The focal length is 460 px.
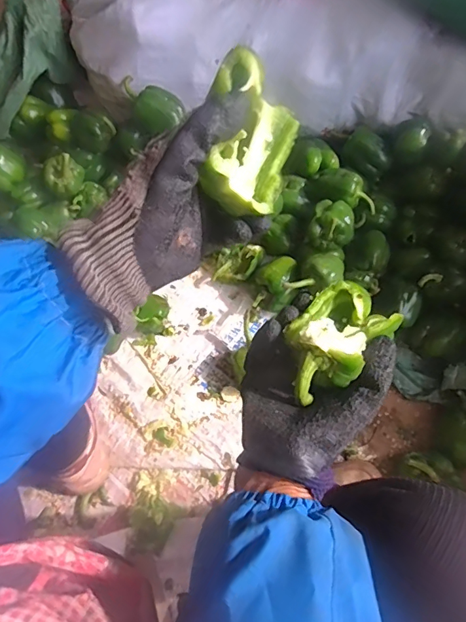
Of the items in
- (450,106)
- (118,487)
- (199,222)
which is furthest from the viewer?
(450,106)

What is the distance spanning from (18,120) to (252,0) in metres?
0.480

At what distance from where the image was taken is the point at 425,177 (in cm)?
78.1

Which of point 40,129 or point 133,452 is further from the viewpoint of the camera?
point 40,129

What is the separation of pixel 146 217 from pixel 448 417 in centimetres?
64.4

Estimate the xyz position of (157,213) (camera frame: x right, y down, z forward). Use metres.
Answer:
(-0.043, -0.056, 0.264)

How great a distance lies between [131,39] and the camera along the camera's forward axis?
0.760 m

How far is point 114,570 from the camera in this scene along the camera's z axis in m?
0.343

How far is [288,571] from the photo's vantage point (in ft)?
0.855

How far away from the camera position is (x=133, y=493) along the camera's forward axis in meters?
0.700

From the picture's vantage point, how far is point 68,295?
10.45 inches

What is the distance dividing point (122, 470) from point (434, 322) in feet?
1.811

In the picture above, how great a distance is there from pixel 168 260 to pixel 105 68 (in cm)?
68.2

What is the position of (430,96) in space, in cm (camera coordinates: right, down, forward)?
(33.5, -36.4, 78.7)

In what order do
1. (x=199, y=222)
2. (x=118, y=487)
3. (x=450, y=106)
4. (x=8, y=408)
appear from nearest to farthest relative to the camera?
(x=8, y=408) < (x=199, y=222) < (x=118, y=487) < (x=450, y=106)

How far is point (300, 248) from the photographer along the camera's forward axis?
2.621 feet

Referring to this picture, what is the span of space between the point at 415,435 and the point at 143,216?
64.7 centimetres

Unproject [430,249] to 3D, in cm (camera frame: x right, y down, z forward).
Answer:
(33.1, -10.3, 77.9)

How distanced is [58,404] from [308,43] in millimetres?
729

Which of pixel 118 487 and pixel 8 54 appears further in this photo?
pixel 8 54

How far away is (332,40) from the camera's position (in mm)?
743

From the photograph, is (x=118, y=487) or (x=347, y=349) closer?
(x=347, y=349)

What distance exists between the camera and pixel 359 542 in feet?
0.933
